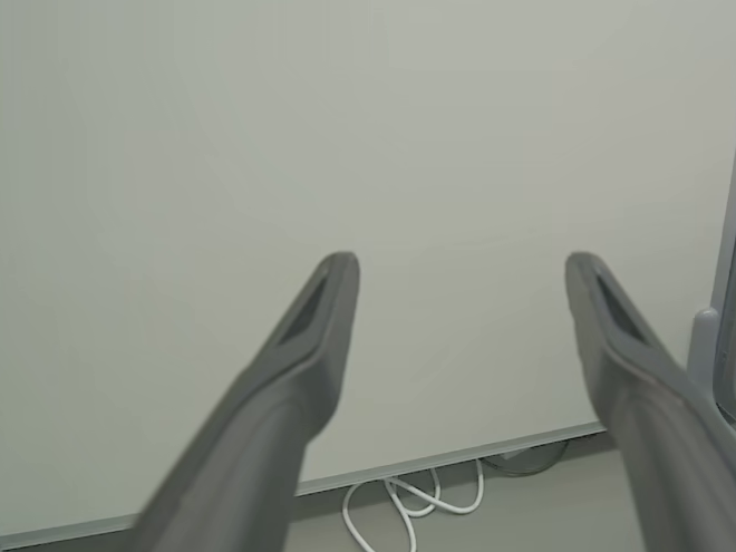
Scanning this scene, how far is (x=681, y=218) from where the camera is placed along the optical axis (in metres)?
0.660

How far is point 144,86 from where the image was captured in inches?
21.49

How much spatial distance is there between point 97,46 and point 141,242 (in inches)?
7.50

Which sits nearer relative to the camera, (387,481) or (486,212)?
(486,212)

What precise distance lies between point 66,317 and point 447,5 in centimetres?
50.8

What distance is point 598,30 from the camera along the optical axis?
556 mm

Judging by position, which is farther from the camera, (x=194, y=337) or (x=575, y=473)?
(x=575, y=473)

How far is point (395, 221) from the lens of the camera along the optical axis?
62.2cm

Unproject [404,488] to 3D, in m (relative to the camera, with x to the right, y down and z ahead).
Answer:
(0.056, 0.305, 0.814)

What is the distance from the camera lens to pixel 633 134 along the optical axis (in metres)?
0.608

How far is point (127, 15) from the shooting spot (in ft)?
1.709

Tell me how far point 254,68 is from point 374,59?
11.6cm

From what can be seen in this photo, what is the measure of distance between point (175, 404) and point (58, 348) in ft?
0.434

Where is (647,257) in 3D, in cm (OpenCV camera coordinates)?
(37.3, -2.3, 67.8)

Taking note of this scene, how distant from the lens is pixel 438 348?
69.4 centimetres

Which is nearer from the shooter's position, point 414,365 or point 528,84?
point 528,84

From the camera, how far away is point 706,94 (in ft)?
1.953

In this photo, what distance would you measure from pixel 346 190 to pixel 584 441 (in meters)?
0.577

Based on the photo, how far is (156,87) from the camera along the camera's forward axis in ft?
1.797

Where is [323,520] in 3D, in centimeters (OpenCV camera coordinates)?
(-5.4, 32.9, 79.0)

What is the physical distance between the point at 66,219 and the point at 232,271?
161 millimetres
